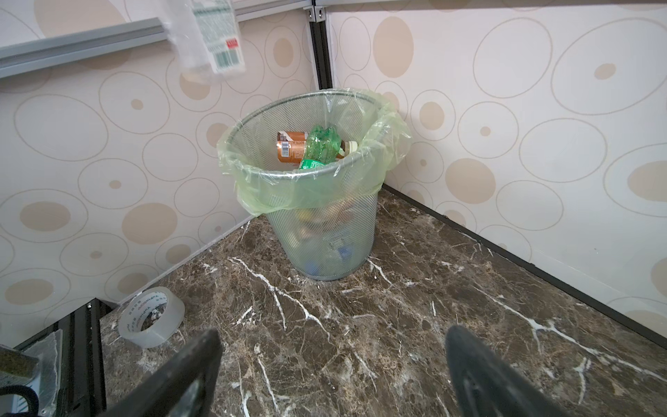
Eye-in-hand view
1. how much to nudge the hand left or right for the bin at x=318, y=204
2.2 cm to the left
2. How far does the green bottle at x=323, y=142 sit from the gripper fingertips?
38.6 cm
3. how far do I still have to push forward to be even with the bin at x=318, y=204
23.5 cm
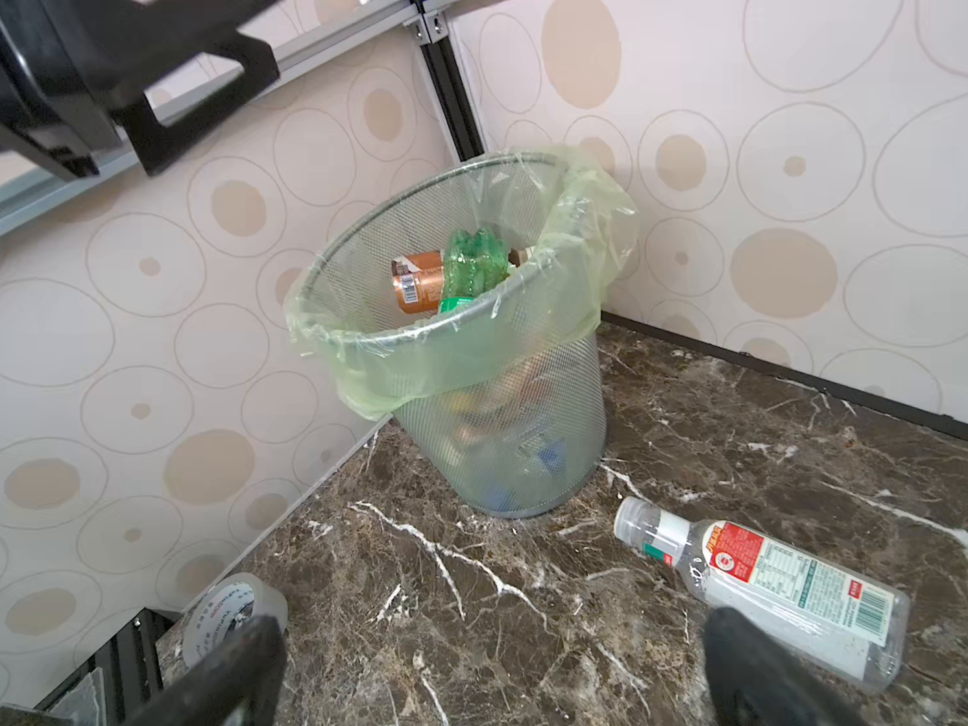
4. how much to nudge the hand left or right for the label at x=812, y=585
23.0 cm to the right
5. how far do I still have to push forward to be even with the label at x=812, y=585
16.1 cm
